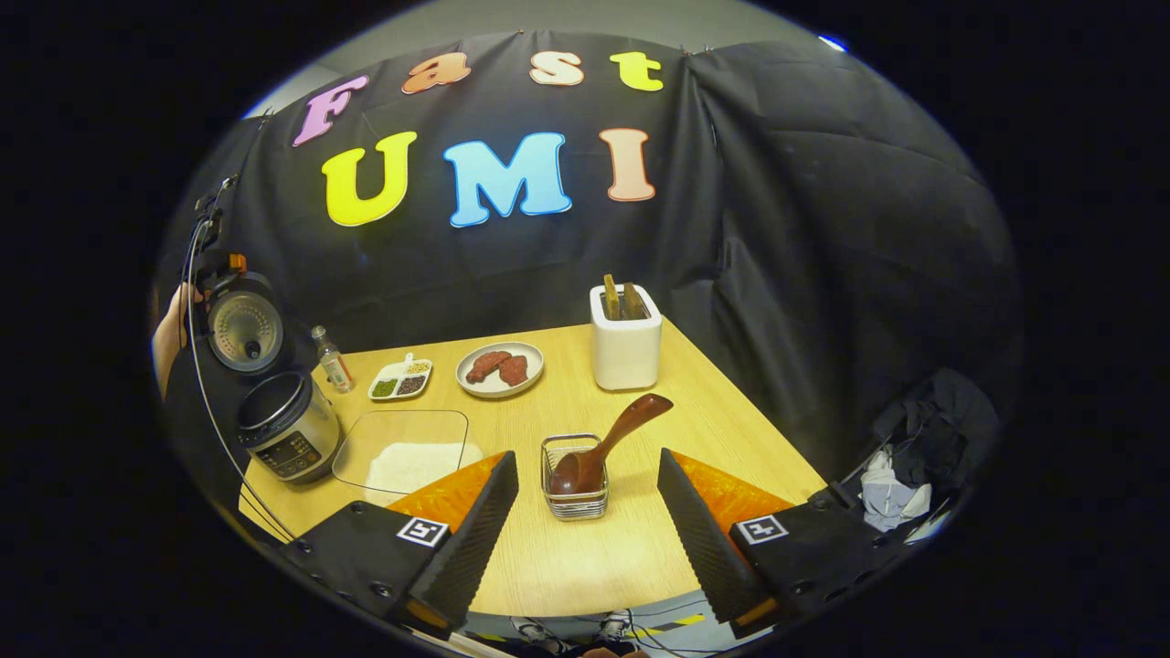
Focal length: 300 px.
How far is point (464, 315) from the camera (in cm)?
87.5
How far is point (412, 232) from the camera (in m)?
0.711
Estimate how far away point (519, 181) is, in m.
0.748
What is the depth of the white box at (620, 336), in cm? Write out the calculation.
True size ~ 12.2 cm
Endpoints: (592, 338), (660, 335)
Size in pixels = sqrt((660 - 592)**2 + (338 - 335)**2) = 68 px
Distance from the camera = focal length * true size / size in pixels = 300 * 12.2 / 68 = 53.8 cm
